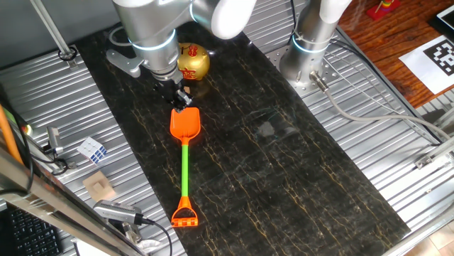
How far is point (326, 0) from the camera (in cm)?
88.0
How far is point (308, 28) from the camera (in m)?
1.01
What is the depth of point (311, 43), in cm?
104.9
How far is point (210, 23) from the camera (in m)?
0.61
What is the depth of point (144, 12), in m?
0.59
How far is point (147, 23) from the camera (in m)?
0.62
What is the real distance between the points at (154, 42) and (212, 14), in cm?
13.8
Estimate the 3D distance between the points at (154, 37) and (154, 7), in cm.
6.9
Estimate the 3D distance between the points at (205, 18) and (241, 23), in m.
0.07
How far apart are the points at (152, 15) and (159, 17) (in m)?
0.01
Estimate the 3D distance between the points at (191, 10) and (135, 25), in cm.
11.0
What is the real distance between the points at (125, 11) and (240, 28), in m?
0.22
